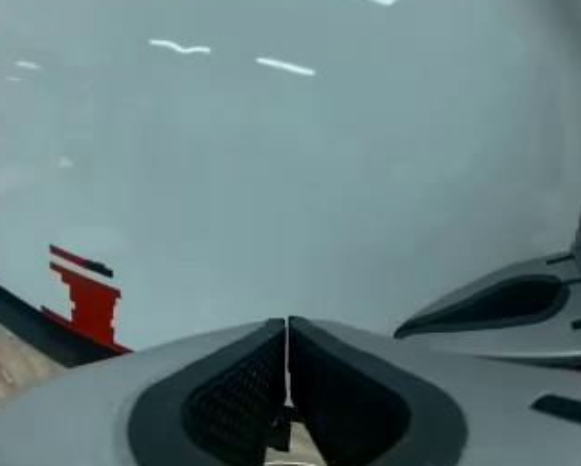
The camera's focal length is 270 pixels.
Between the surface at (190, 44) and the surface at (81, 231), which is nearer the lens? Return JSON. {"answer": "surface at (190, 44)"}
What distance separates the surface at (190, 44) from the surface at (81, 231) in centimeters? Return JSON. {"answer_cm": 22.7}
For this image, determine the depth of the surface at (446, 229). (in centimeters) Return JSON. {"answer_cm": 22.8}
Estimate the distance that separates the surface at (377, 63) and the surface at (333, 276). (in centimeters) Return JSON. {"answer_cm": 18.8}
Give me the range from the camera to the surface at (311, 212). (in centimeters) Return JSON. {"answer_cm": 23.3}
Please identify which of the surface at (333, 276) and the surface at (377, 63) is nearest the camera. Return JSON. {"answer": "surface at (377, 63)"}
